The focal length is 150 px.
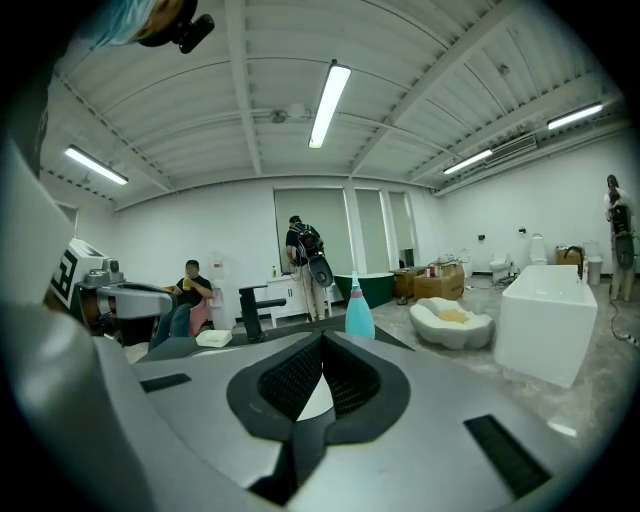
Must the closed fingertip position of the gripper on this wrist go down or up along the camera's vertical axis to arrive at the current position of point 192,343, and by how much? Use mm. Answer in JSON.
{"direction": "down", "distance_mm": 264}

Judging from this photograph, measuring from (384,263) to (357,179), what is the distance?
213.5cm

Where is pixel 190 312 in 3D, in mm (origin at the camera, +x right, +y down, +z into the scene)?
(-1714, 724, 1527)

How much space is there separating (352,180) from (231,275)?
3.300m

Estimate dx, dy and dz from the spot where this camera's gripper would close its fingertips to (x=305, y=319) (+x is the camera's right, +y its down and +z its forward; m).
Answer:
(-0.287, 1.026, 2.370)

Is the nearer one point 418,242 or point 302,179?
point 302,179

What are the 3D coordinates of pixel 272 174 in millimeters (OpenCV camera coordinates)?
(-977, -1607, 2659)

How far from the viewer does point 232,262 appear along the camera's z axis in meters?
2.586

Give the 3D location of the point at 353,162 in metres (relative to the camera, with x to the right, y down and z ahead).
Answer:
(0.655, -2.003, 2.873)

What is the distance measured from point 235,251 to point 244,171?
61.61 inches

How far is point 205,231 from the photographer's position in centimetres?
245.8

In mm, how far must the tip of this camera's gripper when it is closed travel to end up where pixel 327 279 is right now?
2001

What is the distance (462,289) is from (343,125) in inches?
136.06

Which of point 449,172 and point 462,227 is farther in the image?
point 462,227

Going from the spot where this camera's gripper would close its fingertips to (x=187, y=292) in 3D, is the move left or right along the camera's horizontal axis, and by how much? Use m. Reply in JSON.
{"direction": "left", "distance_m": 1.923}

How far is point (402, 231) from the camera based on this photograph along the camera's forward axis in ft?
12.276

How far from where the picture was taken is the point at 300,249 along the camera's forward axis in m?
2.147

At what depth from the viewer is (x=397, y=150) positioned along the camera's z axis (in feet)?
8.142

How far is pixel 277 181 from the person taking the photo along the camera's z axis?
9.445ft

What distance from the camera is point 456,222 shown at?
3.479 meters

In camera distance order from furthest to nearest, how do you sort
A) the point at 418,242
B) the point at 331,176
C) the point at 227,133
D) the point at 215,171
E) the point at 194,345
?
1. the point at 418,242
2. the point at 331,176
3. the point at 215,171
4. the point at 227,133
5. the point at 194,345

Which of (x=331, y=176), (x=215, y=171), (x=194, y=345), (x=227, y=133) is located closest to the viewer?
(x=194, y=345)

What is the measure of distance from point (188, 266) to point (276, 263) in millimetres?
1519

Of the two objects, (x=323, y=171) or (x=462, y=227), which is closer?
(x=323, y=171)

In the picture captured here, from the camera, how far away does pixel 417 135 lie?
5.902 feet

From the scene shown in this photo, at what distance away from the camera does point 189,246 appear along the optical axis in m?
2.356

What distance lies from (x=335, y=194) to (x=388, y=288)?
2.341 meters
